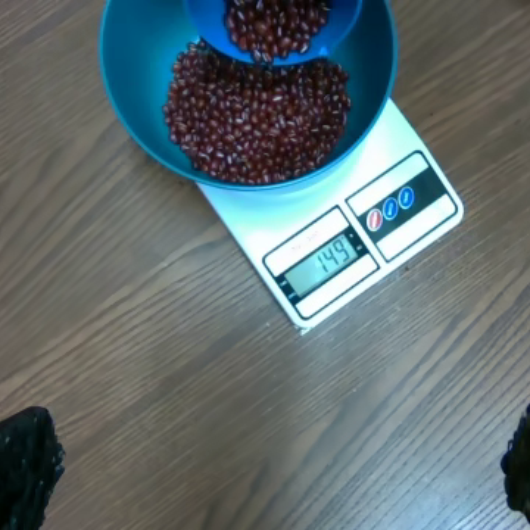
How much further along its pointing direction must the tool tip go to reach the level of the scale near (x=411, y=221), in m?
The scale near (x=411, y=221) lies ahead of the gripper tips, along the gripper axis, by 0.260 m.
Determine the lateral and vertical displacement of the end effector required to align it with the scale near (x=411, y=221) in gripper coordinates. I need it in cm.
To center the scale near (x=411, y=221) on the tool axis, the gripper moves 8.6 cm to the right and 5.3 cm down.
